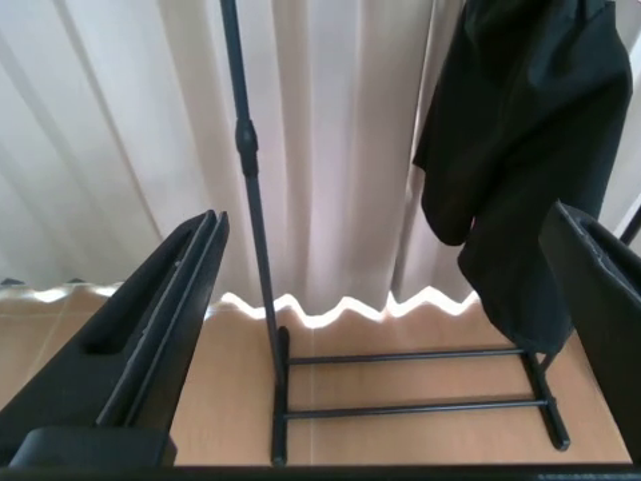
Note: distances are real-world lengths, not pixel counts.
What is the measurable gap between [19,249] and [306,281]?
86.3cm

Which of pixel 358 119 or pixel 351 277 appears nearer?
pixel 358 119

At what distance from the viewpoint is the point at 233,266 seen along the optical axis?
1.337 metres

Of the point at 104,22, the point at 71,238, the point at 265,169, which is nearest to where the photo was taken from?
the point at 104,22

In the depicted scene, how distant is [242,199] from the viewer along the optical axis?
113.0 centimetres

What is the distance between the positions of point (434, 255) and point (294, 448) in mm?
673

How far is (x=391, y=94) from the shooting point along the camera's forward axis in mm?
935

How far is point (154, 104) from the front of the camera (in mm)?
939

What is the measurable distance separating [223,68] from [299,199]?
367 mm

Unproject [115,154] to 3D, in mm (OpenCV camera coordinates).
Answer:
(-486, -206, 1075)

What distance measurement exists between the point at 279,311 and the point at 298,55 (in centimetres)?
86.2

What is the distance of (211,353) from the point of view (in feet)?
4.514

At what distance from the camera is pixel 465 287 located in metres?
1.405

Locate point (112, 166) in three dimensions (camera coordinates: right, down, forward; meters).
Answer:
(-0.506, -0.182, 1.106)

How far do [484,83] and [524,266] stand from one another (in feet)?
0.925

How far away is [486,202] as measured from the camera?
697 mm

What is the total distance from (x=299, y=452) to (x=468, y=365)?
1.834 ft

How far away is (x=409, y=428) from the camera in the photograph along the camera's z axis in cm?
117.6

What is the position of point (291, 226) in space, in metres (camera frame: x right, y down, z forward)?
(-0.075, -0.039, 1.211)

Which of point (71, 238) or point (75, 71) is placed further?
point (71, 238)

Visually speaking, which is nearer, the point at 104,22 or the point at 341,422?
the point at 104,22

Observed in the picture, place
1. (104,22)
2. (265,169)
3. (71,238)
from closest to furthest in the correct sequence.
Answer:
(104,22) < (265,169) < (71,238)

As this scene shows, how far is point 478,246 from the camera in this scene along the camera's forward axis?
71.5 cm
